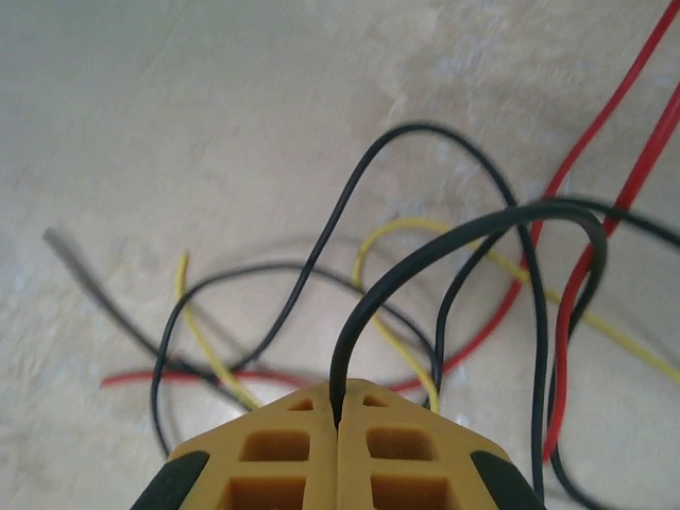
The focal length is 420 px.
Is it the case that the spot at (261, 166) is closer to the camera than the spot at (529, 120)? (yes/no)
no
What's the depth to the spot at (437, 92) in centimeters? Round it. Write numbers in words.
sixteen centimetres
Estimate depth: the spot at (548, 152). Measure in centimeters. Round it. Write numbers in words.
fifteen centimetres
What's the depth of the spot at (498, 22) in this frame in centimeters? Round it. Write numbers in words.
sixteen centimetres
